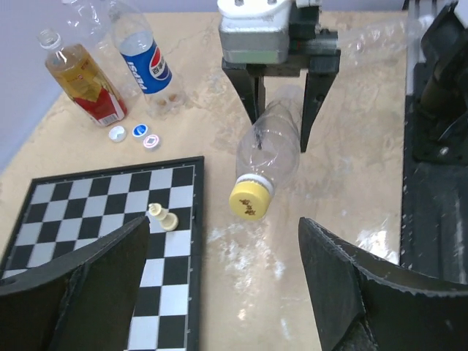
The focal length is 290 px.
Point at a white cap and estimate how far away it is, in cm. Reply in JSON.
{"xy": [118, 133], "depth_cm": 53.2}
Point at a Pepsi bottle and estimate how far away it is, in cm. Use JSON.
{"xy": [130, 31], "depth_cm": 39.9}
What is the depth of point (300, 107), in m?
0.300
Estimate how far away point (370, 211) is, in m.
0.384
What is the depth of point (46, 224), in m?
0.443
